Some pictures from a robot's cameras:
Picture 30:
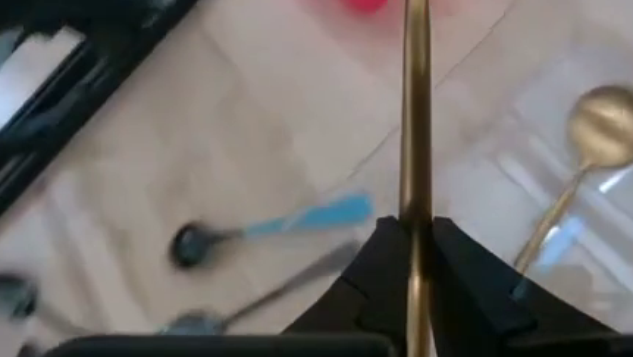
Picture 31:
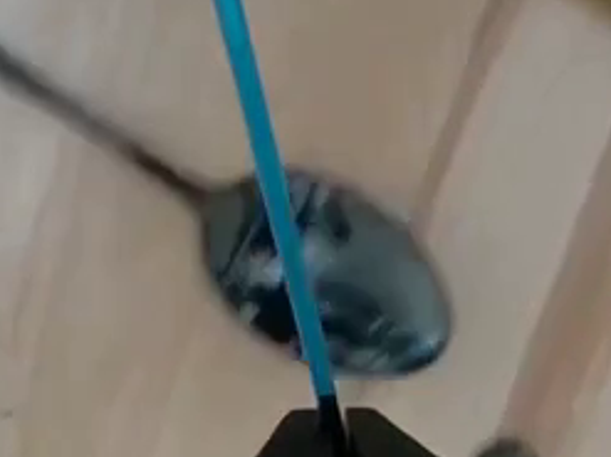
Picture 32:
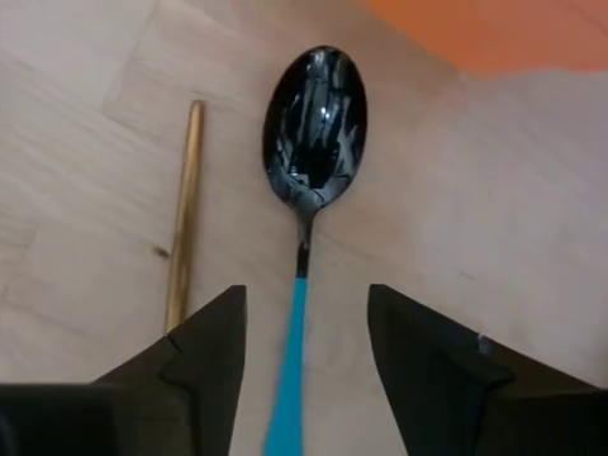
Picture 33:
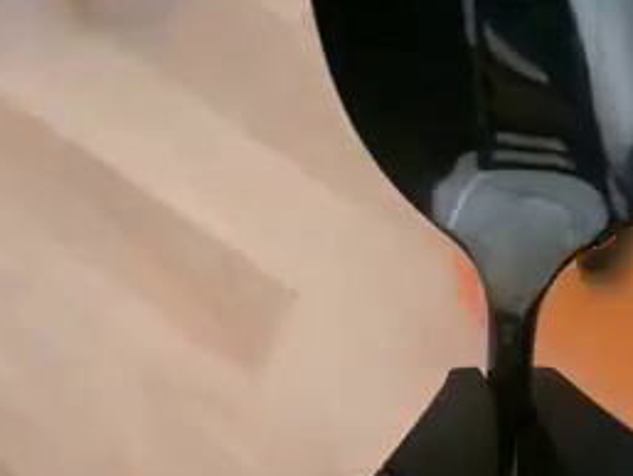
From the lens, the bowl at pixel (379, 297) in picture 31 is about 19.7 centimeters away.
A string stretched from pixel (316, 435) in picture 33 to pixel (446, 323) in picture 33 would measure 8.3 centimeters.
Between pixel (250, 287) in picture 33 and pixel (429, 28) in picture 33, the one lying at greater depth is pixel (250, 287) in picture 33.
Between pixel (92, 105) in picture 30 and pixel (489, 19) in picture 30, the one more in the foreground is pixel (489, 19) in picture 30.
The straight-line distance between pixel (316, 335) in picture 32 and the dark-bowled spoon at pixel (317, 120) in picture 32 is 8.1 centimeters.
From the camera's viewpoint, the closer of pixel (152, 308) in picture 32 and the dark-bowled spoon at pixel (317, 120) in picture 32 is the dark-bowled spoon at pixel (317, 120) in picture 32.
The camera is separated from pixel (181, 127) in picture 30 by 47.2 centimeters.
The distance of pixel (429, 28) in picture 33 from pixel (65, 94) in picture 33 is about 29.0 centimeters.
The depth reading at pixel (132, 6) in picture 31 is 20.5 centimeters.
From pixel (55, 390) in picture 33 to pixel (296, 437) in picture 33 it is 12.9 centimeters.
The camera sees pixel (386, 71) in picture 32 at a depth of 14.5 centimeters.
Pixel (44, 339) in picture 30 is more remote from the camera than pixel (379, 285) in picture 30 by 42.1 centimeters.
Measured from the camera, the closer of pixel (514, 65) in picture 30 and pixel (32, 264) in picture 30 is pixel (514, 65) in picture 30.
